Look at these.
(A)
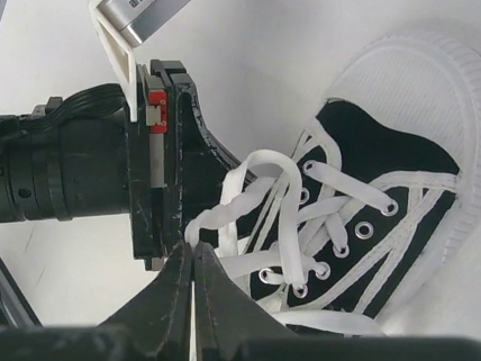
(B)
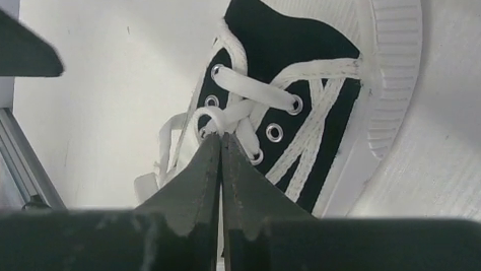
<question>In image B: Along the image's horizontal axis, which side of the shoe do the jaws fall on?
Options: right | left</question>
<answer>left</answer>
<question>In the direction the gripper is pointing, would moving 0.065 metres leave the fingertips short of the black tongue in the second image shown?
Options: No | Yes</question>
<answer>No</answer>
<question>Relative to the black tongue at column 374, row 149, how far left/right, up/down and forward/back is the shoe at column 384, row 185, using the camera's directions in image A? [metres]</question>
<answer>Right 0.002 metres, down 0.017 metres, back 0.006 metres.</answer>
